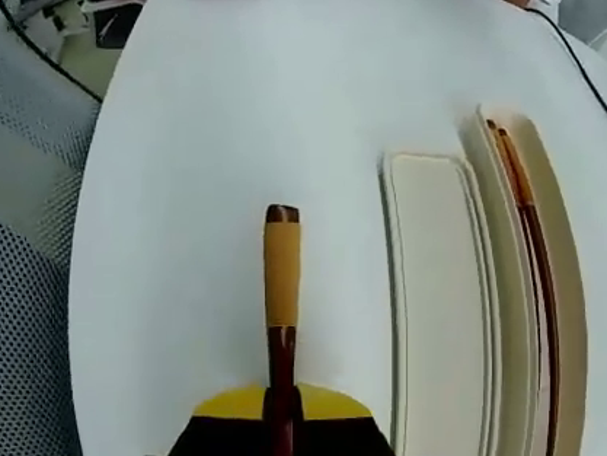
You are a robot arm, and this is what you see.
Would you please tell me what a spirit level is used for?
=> A spirit level is used to check whether a surface is perfectly horizontal or vertical.
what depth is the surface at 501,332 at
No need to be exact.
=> 5 in
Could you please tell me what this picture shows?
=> A gripper with yellow parts is at a white table, with a dark brown and tan utensil in front of it and a cream case holding similar utensils to the right.
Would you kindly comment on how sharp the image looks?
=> Somewhat soft and slightly blurry.
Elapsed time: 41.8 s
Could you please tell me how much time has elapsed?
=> The elapsed time is 41.8 seconds.
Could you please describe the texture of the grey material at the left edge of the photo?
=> It has a mesh-like texture with many small holes.
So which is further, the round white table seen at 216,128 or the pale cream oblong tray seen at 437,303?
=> the round white table
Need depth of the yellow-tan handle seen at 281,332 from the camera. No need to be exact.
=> 5 in
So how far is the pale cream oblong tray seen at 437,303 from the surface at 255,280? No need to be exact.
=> 3 in
